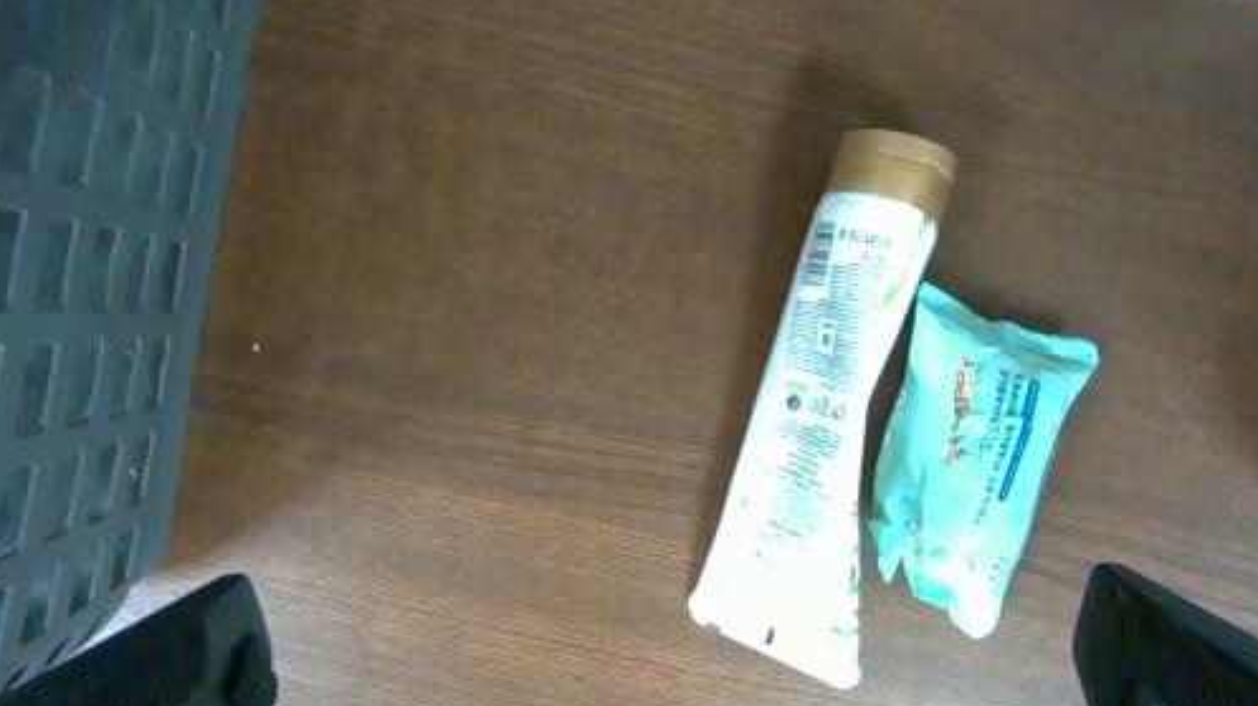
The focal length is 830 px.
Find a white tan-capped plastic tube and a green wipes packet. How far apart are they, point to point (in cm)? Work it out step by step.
White tan-capped plastic tube: at (773, 598), depth ≈ 32.6 cm
Green wipes packet: at (998, 375), depth ≈ 32.0 cm
Difference across the image ≈ 12.4 cm
Depth difference = 32.6 − 32.0 = 0.6 cm
Straight-line distance = √(difference across the image² + depth difference²) = √(12.4² + 0.6²) = 12.4 cm
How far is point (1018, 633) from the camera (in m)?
0.358
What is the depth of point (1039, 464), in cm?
32.3
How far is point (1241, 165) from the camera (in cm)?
36.3
